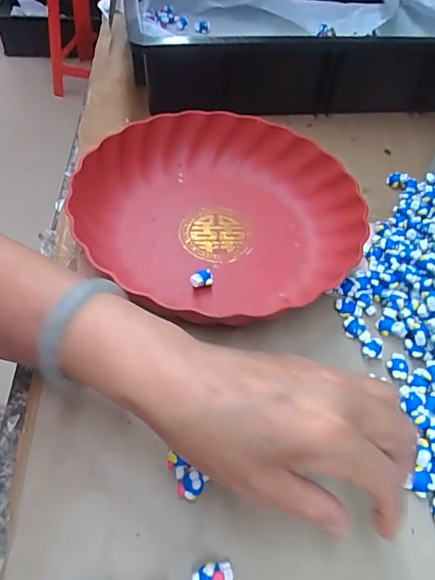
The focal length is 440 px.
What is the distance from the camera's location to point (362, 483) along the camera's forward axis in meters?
0.197

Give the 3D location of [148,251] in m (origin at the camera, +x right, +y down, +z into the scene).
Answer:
(-0.060, -0.034, 0.389)

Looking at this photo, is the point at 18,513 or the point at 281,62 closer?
the point at 18,513

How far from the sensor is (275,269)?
39.6 cm

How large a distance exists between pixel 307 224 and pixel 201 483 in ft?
0.879

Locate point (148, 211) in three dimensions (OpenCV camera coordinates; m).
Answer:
(-0.065, -0.074, 0.421)

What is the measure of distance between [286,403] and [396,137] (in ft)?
1.513

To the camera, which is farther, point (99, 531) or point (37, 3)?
point (37, 3)

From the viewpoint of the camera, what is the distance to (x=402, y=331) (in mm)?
352

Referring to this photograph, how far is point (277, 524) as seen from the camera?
257 mm

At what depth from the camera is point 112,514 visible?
26.0 centimetres

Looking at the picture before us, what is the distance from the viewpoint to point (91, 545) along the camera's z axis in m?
0.250

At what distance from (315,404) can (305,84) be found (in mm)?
459

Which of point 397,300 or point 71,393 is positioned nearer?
point 71,393

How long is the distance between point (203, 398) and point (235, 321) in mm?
109

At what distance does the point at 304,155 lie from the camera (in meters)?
0.442

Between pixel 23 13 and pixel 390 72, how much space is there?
2.293 m

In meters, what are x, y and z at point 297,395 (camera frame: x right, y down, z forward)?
(0.036, 0.047, 0.198)

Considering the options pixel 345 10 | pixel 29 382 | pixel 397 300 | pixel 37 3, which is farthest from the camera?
pixel 37 3

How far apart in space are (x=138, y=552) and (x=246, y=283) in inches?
8.44

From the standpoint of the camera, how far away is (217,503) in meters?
0.265

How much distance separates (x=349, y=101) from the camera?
1.874 ft

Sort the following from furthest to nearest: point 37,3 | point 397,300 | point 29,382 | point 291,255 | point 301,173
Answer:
point 37,3 → point 301,173 → point 291,255 → point 397,300 → point 29,382
